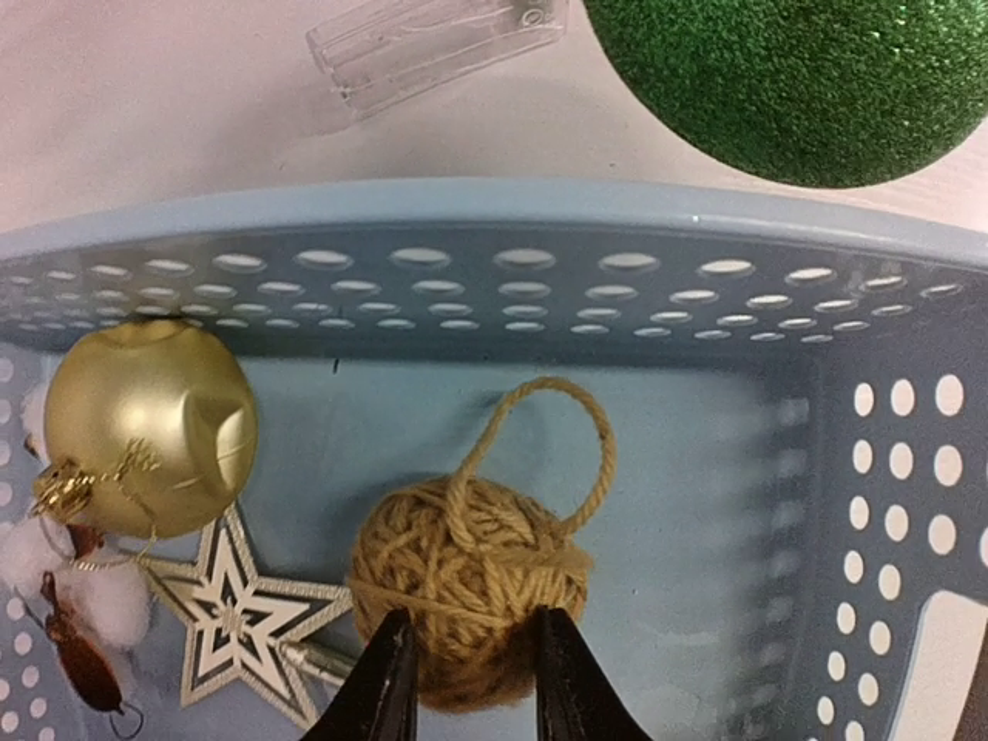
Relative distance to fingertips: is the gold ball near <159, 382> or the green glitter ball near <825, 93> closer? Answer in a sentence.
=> Measured against the gold ball near <159, 382> and the green glitter ball near <825, 93>, the gripper tips sit closer to the gold ball.
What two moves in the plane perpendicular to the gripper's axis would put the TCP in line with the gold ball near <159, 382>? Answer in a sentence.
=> To line the gripper up with the gold ball near <159, 382> in its own frame, it should move 70 mm to the left and 41 mm up.
